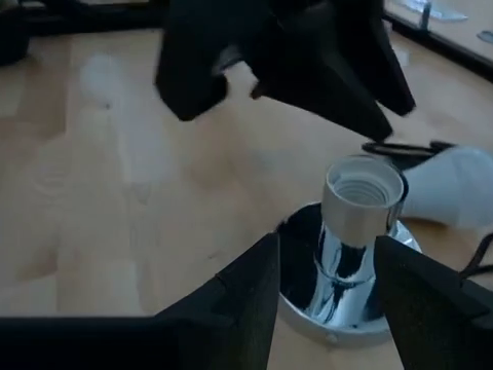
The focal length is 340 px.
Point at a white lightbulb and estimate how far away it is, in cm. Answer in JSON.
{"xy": [461, 184], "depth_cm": 22.5}
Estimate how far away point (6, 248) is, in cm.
21.1
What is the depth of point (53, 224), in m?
0.228
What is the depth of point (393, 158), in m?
0.305
